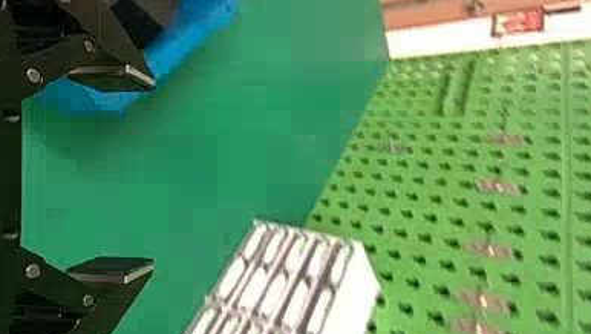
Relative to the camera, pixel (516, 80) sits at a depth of 34.5 in.
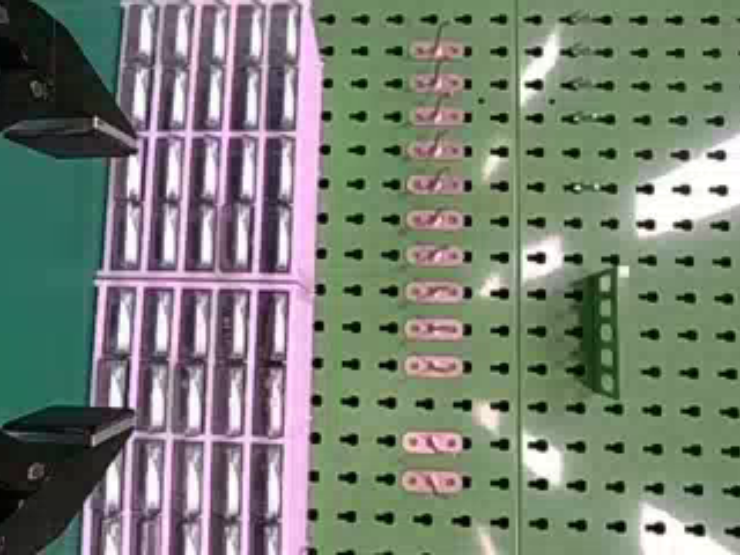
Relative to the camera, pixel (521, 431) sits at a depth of 25.9 in.
